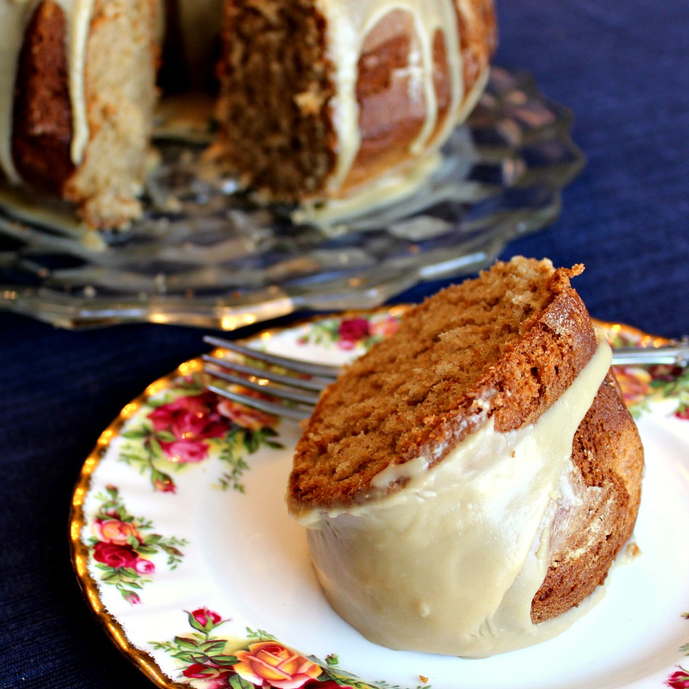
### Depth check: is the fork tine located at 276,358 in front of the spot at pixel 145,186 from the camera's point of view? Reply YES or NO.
YES.

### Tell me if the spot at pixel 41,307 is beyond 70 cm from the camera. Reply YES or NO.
NO.

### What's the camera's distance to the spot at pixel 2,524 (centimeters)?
Approx. 33.6 cm.

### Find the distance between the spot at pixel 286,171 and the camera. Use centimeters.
Approx. 47.0 cm.

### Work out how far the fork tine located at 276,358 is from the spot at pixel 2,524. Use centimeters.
Approx. 8.0 cm.

